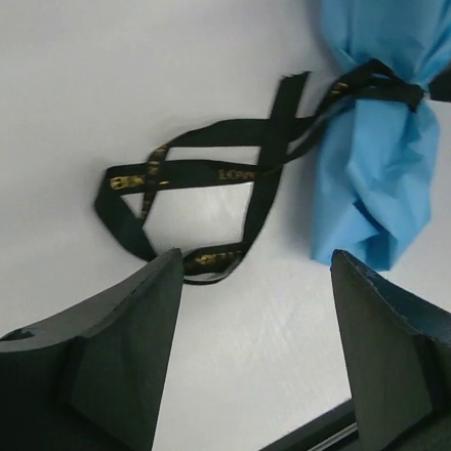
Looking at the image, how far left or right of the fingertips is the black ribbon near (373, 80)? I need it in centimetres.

right by 10

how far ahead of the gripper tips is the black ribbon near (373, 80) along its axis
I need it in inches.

8

